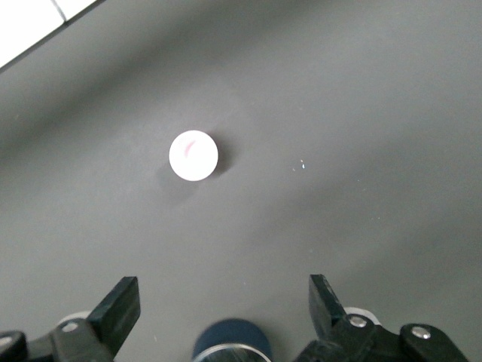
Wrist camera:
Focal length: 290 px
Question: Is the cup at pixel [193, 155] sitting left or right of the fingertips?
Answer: left

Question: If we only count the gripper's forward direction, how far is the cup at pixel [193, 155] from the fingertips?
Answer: 32.5 cm

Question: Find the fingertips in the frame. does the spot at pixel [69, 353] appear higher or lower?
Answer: lower

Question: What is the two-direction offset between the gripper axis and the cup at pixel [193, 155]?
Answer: left 7.3 cm; up 8.1 cm

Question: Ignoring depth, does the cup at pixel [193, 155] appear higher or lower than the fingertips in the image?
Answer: higher

